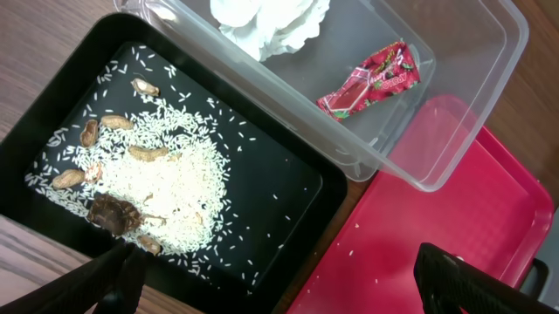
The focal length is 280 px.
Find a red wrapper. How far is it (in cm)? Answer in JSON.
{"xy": [385, 75], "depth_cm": 31.9}
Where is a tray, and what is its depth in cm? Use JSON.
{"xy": [484, 217], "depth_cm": 40.0}
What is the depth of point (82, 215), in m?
0.26
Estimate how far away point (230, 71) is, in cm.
27.9
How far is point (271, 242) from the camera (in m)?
0.32
